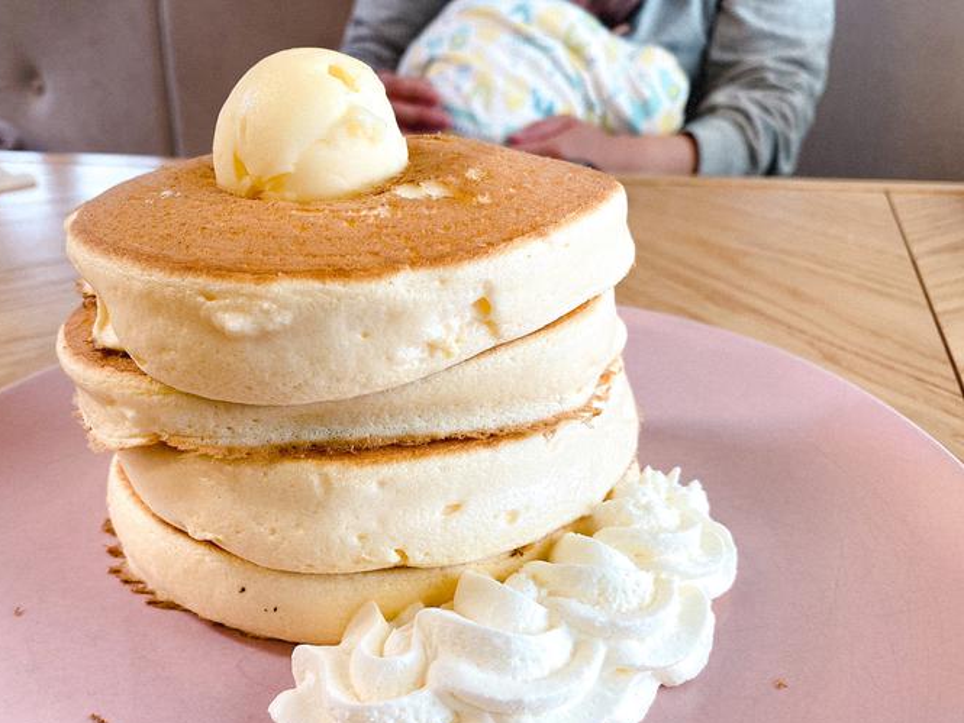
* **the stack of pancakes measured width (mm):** 118
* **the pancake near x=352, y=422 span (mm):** 116
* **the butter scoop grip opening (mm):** 41
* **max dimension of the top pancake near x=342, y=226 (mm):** 120
